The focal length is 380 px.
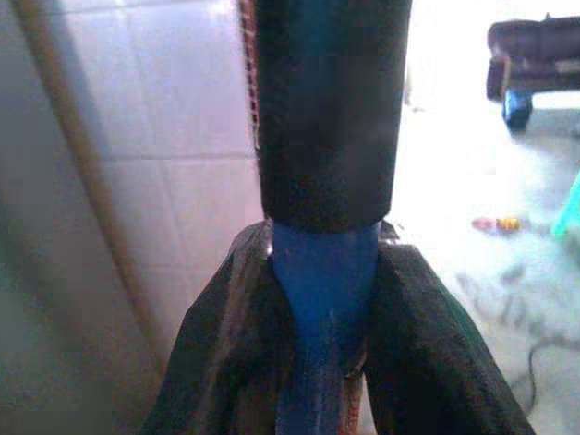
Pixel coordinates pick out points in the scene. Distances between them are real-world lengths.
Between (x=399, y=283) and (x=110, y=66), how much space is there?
628 millimetres

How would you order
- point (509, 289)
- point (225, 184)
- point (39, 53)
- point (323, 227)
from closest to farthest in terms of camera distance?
point (323, 227)
point (39, 53)
point (225, 184)
point (509, 289)

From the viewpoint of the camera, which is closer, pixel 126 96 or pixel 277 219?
pixel 277 219

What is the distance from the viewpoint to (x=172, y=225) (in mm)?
701

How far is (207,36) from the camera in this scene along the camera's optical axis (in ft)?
1.741

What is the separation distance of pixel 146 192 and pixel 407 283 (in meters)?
0.676

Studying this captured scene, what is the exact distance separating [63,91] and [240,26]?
275mm

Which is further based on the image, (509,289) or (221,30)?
(509,289)

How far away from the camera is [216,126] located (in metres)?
0.597

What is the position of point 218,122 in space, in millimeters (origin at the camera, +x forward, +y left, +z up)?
(593, 115, 152)

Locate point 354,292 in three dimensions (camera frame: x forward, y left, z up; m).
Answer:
(0.068, -0.012, -0.014)

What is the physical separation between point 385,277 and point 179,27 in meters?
0.563

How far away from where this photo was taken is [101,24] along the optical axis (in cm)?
52.8

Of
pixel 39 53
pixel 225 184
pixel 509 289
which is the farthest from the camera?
pixel 509 289

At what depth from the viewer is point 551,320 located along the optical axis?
3.567 feet

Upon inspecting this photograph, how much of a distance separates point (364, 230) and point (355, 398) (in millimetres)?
45

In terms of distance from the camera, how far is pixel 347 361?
3.01 inches

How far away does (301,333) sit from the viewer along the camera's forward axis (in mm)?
73

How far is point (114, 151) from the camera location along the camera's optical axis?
2.093 feet

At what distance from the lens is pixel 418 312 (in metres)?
0.062

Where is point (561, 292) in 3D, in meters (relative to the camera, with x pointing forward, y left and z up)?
(1.180, -0.854, -0.236)

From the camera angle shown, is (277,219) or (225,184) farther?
(225,184)
